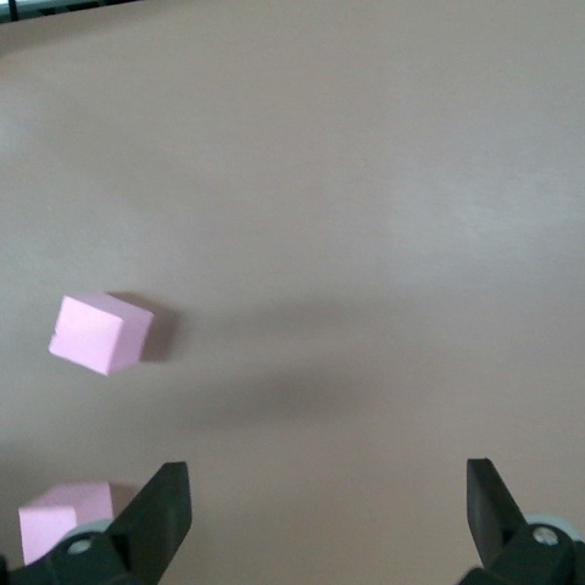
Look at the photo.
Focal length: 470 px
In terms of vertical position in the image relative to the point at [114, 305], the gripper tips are further down.
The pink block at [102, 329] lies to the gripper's left.
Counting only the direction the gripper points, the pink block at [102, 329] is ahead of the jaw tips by 29.6 cm.
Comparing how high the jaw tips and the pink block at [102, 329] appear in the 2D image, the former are lower.
